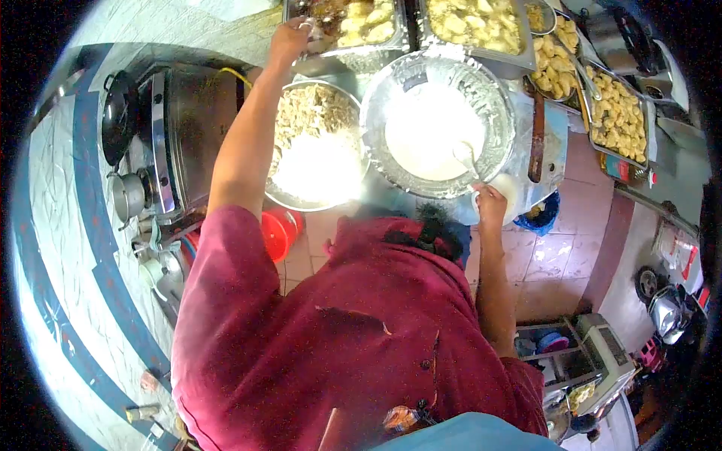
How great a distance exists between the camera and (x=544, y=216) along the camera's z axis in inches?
40.84

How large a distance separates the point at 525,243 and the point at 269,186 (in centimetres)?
156.4

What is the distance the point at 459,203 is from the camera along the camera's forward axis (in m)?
0.663

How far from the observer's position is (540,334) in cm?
144.5

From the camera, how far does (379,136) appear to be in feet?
1.775

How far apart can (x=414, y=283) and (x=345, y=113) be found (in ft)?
1.602

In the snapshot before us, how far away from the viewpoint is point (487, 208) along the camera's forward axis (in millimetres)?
426

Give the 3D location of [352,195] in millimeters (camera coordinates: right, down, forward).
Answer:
(-41, -129, 695)

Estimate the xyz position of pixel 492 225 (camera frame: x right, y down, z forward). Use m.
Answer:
(0.254, -0.024, 0.417)

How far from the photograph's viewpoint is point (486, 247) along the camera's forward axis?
0.428 metres

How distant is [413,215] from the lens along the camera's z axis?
677mm

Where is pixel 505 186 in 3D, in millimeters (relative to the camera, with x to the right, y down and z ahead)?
(417, -153, 589)

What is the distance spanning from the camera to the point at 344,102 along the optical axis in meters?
0.558

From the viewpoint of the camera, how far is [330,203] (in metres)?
0.724
